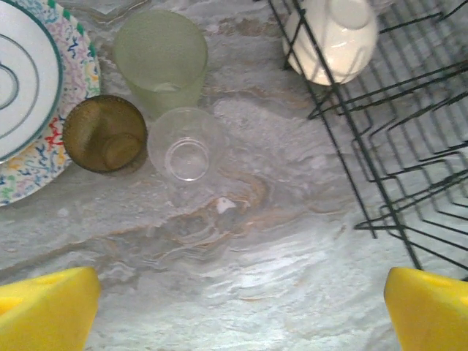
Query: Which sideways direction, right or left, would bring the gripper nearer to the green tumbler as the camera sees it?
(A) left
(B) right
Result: (A)
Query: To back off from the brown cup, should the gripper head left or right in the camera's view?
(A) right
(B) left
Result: (A)
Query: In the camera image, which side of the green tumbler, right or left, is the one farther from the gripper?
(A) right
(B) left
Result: (B)
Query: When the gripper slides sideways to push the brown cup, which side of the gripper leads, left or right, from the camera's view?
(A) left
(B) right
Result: (A)
